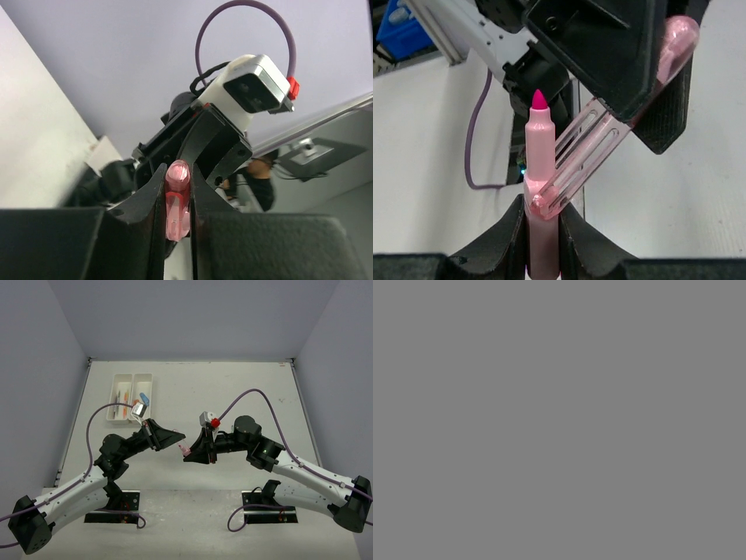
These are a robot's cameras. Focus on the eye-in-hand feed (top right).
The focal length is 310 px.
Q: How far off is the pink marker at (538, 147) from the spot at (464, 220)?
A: They're about 41.3 cm apart.
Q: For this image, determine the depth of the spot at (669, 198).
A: 40.2 cm from the camera.
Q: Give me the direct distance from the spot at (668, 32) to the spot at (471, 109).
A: 57.2 cm
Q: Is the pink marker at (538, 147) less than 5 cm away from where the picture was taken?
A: No
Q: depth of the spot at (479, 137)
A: It's roughly 57.6 cm from the lens.
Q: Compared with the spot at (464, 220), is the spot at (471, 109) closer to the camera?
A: No
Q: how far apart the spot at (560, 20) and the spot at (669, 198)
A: 32.5 cm or so.
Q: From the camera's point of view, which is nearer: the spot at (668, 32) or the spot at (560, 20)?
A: The spot at (668, 32) is closer.
